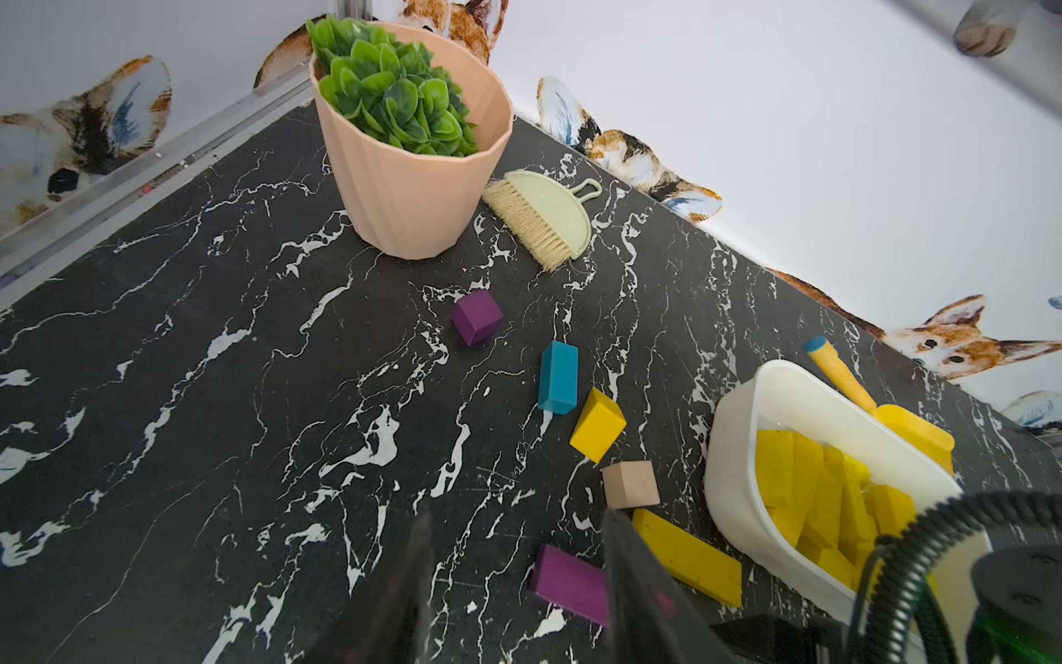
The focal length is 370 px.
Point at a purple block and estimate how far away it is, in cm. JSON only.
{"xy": [569, 582], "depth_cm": 24.6}
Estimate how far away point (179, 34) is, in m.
0.329
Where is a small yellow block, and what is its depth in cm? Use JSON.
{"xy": [772, 441], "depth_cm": 31.1}
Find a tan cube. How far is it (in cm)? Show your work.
Location: (628, 476)
Endpoints: (604, 488), (655, 480)
Apparent size = √((655 - 604)² + (488 - 480)²) = 52 px
Real size ≈ 3.9 cm
Distance = focal length × real size / apparent size = 370 × 3.9 / 52 = 27.8 cm
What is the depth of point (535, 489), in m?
0.281
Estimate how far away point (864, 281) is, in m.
0.515
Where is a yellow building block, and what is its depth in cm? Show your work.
Location: (603, 423)
Endpoints: (578, 450), (613, 401)
Apparent size = √((613 - 578)² + (450 - 401)²) = 60 px
Real size ≈ 4.7 cm
Distance = focal length × real size / apparent size = 370 × 4.7 / 60 = 29.0 cm
